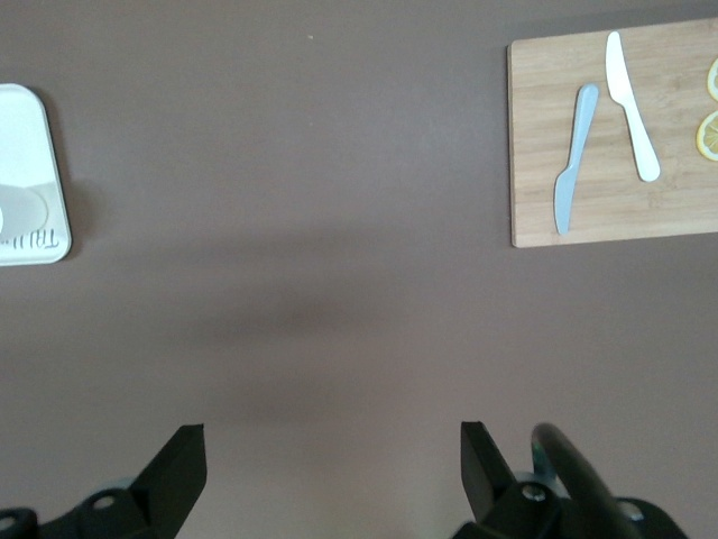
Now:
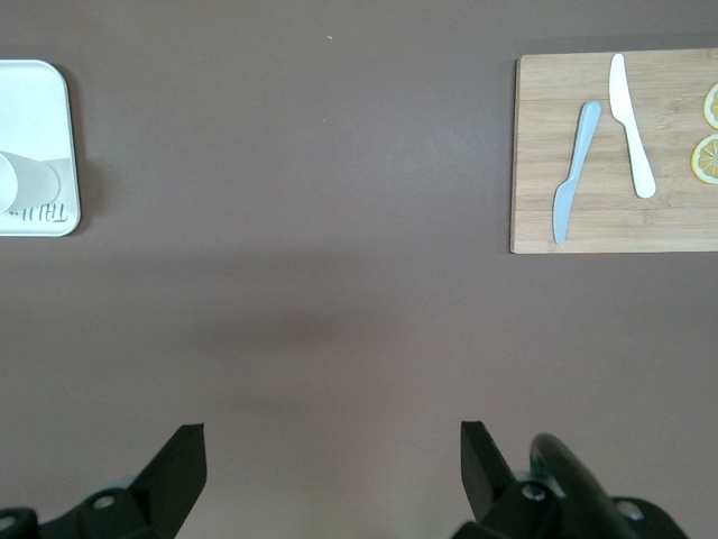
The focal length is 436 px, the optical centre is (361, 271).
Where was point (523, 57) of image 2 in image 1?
[513, 43]
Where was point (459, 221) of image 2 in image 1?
[458, 218]
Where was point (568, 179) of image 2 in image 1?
[568, 167]
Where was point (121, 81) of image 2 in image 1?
[100, 99]
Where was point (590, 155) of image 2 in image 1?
[590, 141]
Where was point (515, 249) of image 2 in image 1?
[517, 243]
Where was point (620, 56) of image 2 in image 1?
[616, 34]
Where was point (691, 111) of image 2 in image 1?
[694, 87]
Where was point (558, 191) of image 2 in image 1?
[558, 180]
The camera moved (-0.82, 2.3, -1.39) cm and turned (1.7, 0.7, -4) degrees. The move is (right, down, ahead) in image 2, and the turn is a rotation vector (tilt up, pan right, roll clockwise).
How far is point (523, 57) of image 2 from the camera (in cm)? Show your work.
Match in image 1: (513, 43)
Lens distortion: small
Without the rotation = (513, 43) rotated by (-1.7, -0.7, 4) degrees = (520, 71)
Shift in y = 71 - 57 = 14 px
Pixels from centre = 71 - 271 = -200 px
Depth = (focal length * move down - pixels from centre * move ahead) / shift = (436 * 2.3 - (-200) * (-1.39)) / 14 = (1002.8 - 278) / 14 = 724.8 / 14 = 51.8 cm
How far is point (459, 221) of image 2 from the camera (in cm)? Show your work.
Match in image 1: (458, 218)
Lens distortion: small
Without the rotation = (458, 218) rotated by (-1.7, -0.7, 4) degrees = (455, 238)
Shift in y = 238 - 221 = 17 px
Pixels from centre = 238 - 271 = -33 px
Depth = (focal length * move down - pixels from centre * move ahead) / shift = (436 * 2.3 - (-33) * (-1.39)) / 17 = (1002.8 - 45.87) / 17 = 956.93 / 17 = 56.3 cm
